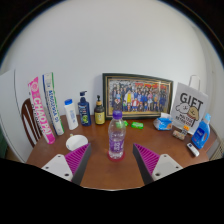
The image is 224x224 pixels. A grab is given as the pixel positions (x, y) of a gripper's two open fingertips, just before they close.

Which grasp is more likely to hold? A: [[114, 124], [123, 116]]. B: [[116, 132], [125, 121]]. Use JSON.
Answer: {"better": "A", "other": "slips"}

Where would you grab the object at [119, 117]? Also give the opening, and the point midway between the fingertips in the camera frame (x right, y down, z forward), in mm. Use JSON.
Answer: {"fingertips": [[107, 120], [127, 120]], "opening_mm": 66, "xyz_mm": [16, 30, 292]}

